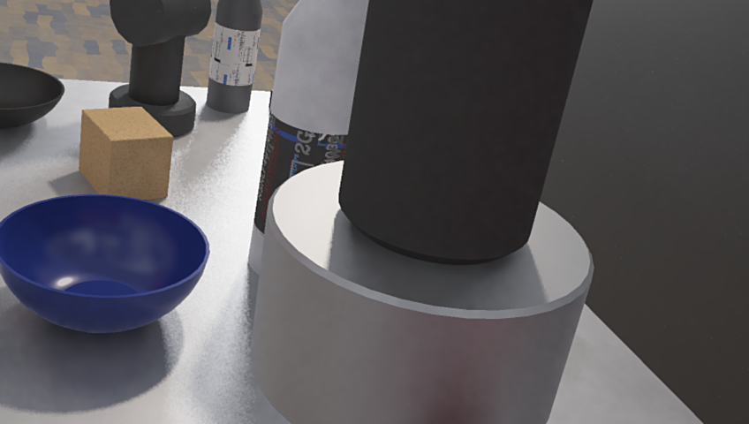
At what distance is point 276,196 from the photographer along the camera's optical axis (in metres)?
0.189

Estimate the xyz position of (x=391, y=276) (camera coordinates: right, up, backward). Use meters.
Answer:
(0.003, -0.012, -0.165)

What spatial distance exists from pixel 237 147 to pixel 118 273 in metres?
0.346

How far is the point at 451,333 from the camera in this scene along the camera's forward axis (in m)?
0.160

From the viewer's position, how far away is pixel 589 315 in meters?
0.872

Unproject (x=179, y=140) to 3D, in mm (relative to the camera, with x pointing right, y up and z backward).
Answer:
(-238, 88, -1067)

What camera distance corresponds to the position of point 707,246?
1.072 m

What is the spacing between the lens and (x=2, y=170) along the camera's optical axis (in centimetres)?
90.6

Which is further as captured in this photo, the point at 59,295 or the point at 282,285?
the point at 59,295

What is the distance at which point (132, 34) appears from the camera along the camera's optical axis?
1011mm

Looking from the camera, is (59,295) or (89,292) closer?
(59,295)

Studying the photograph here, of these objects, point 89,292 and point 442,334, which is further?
point 89,292

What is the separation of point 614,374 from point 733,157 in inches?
15.31

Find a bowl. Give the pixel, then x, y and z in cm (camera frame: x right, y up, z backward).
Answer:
[101,261], at (-24.0, -4.3, -76.6)

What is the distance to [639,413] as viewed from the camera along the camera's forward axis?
0.737 m

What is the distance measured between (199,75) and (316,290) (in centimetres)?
359.8

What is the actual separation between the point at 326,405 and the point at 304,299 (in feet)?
0.073

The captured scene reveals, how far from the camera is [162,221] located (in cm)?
77.3
